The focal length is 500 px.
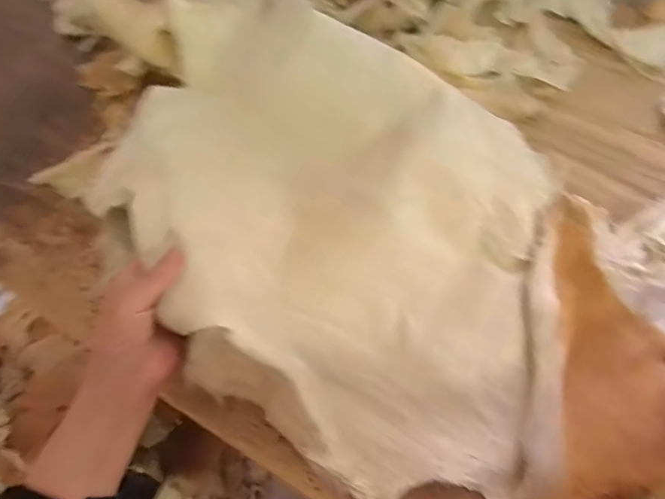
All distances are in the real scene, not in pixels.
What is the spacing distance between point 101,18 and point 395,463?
0.559 m

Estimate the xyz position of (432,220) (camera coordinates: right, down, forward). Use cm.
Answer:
(10.2, -2.8, 49.1)

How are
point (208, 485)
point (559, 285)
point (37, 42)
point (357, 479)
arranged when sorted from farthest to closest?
point (208, 485) > point (37, 42) > point (559, 285) > point (357, 479)

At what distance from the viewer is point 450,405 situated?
0.441 metres

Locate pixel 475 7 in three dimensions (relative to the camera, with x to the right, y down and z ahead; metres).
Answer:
(0.173, -0.290, 0.594)

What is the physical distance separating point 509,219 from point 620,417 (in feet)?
0.674

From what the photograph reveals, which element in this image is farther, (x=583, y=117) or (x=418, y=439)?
(x=583, y=117)

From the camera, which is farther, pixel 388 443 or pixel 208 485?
pixel 208 485

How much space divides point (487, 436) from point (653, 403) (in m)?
0.145

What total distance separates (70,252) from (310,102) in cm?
29.7

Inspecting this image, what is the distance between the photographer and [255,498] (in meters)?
1.192

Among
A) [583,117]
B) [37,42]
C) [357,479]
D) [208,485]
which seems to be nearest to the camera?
[357,479]

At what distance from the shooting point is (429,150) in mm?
491

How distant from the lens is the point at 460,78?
0.576m

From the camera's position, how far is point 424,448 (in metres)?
0.426

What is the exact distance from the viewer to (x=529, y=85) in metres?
0.565

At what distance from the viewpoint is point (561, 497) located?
394 mm

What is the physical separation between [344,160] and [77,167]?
11.18 inches

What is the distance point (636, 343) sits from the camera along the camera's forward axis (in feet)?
1.409

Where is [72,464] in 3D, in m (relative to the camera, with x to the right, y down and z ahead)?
(-0.184, 0.154, 0.363)

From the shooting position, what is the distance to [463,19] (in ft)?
1.945

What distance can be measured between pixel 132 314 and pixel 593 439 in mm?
392

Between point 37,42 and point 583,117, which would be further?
point 37,42
